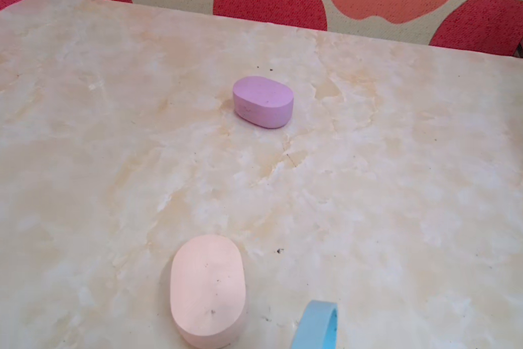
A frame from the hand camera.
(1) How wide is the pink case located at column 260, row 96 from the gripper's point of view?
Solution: about 5.6cm
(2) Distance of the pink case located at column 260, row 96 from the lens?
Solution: about 30.4cm
